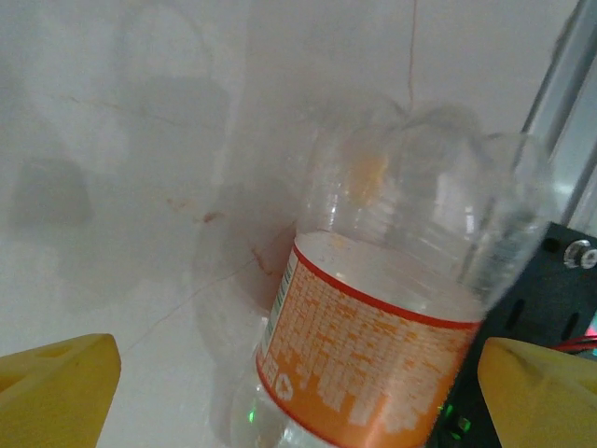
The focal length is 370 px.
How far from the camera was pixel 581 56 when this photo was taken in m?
0.150

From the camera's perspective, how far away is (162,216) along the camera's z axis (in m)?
0.115

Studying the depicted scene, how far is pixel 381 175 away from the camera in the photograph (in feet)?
0.365

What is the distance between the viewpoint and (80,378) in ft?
0.260

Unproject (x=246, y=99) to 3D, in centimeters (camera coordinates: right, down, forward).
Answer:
(-1.6, -3.9, 11.4)

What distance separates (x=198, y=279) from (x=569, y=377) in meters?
0.102

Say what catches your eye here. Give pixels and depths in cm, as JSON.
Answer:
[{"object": "orange-labelled bottle", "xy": [373, 346], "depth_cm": 8.5}]

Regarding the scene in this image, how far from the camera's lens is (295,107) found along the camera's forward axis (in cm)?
11.9

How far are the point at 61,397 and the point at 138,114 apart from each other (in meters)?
0.074

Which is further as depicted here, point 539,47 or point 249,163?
point 539,47

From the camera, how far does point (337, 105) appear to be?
12.3 centimetres

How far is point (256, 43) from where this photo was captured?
111mm

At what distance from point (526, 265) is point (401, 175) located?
10.2 centimetres

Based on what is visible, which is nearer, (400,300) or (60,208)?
(400,300)

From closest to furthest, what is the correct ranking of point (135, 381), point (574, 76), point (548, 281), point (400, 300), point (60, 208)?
point (400, 300), point (60, 208), point (135, 381), point (574, 76), point (548, 281)

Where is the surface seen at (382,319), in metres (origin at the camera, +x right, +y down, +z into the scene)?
(0.020, 0.022, 0.084)

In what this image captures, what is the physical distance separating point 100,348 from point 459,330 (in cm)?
8.6

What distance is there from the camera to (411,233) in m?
0.099
